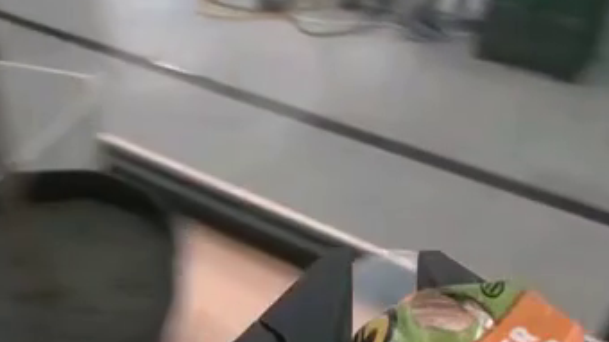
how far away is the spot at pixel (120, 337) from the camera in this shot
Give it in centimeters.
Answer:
Around 22 cm
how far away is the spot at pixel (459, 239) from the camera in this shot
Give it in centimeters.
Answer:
Around 170 cm
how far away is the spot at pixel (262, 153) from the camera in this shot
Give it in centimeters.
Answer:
Around 206 cm
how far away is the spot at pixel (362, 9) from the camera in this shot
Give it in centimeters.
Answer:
Around 323 cm
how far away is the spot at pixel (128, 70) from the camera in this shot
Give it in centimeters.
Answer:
Around 258 cm
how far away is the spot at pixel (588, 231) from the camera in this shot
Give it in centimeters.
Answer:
Around 174 cm
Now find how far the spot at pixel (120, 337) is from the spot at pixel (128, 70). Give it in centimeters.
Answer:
Around 251 cm
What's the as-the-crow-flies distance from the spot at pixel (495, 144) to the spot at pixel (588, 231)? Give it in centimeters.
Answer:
Around 52 cm
